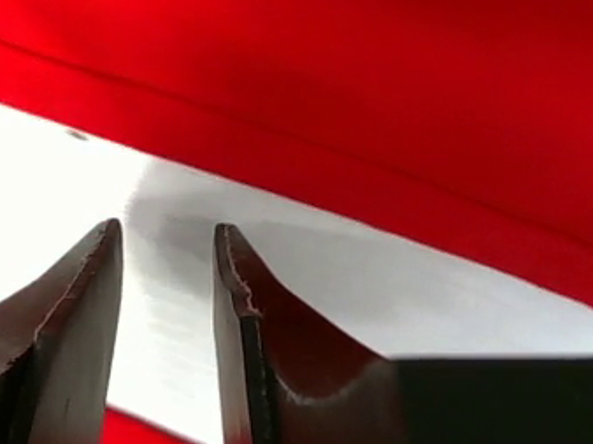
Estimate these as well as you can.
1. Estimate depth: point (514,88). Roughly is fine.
14 cm from the camera.
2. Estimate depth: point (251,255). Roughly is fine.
13 cm from the camera.
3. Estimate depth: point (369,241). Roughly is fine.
15 cm from the camera.
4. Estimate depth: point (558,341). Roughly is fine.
16 cm from the camera.
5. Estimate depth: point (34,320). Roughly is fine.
9 cm from the camera.
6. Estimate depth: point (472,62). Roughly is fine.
14 cm from the camera.
